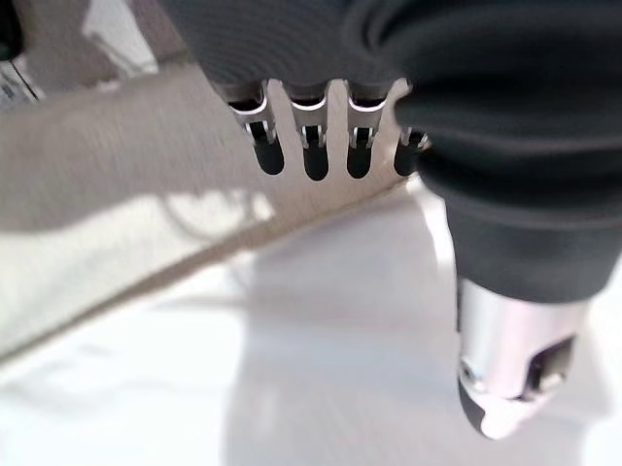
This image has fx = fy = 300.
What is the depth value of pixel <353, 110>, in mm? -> ~159mm
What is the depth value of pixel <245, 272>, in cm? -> ~24.4cm
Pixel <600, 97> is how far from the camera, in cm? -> ~5.7cm
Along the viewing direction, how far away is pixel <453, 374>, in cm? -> ~22.2cm
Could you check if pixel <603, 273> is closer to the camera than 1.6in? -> no
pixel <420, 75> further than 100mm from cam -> no
